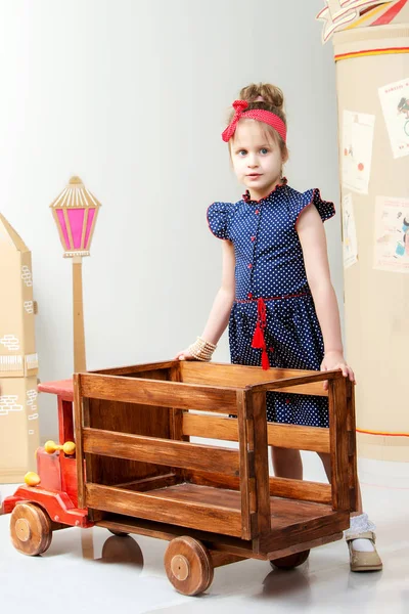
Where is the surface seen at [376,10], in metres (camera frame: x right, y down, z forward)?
(0.52, -0.89, 3.06)

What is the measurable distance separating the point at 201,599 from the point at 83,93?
1977 millimetres

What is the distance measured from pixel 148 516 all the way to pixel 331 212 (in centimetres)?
78

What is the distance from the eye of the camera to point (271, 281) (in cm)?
224

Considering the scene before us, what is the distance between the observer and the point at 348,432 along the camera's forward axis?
207cm

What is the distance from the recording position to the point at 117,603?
6.44 feet

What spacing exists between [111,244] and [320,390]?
155 cm

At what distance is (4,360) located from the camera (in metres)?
2.93

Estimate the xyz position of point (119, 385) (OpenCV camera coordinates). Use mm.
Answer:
(-176, 161, 2088)

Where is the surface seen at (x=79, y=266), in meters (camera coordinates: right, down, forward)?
(-0.37, -0.12, 2.96)

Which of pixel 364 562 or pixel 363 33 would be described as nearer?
pixel 364 562

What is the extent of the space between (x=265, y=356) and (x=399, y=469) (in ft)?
3.38

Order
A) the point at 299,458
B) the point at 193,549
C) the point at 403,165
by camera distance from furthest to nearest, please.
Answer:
the point at 403,165 > the point at 299,458 > the point at 193,549

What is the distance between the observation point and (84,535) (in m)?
2.46

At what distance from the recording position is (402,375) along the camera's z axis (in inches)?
123

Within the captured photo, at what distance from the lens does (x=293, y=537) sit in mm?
1927

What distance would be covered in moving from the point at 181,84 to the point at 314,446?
6.00 ft

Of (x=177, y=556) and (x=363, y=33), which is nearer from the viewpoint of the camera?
(x=177, y=556)

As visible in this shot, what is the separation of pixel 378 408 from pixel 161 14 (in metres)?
1.53

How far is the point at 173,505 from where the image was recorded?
1992 millimetres

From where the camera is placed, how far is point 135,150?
3504mm

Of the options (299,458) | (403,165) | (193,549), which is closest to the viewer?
(193,549)
